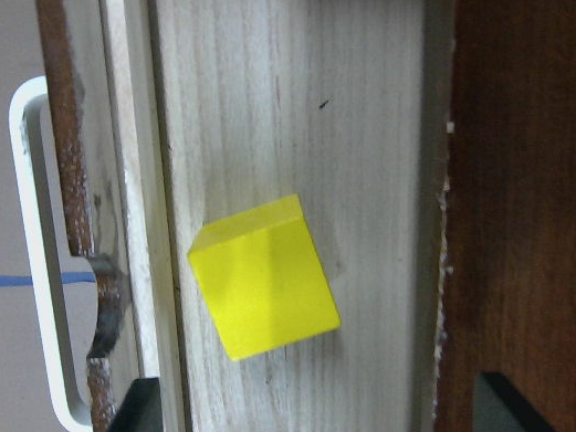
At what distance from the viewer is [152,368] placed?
0.731ft

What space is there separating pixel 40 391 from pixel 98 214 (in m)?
0.287

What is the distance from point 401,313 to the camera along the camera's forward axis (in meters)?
0.265

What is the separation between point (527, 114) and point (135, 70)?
0.142 meters

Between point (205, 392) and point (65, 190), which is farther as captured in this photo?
point (205, 392)

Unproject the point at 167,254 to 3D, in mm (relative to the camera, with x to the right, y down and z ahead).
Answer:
(-57, 18, 242)

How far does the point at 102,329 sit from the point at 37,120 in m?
0.089

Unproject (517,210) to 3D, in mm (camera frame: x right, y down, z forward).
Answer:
(72, -2, 163)

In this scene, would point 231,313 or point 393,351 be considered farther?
point 393,351

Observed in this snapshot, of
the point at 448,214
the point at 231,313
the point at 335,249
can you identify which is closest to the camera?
the point at 448,214

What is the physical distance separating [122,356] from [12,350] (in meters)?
0.242

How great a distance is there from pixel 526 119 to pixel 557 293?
58mm

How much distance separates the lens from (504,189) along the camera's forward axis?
0.161 metres

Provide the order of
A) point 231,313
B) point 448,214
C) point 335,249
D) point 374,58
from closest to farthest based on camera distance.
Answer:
point 448,214, point 231,313, point 374,58, point 335,249

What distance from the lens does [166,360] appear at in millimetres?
235

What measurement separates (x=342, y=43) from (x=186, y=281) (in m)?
0.136

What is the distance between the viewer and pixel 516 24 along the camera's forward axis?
0.490ft

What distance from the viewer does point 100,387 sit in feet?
0.624

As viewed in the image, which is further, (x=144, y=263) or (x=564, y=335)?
(x=144, y=263)

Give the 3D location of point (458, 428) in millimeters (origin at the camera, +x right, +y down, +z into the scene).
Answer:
(59, 73, 180)

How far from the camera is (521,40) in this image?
150 millimetres

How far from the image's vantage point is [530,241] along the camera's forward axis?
16.5 cm

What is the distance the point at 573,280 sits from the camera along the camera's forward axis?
170mm
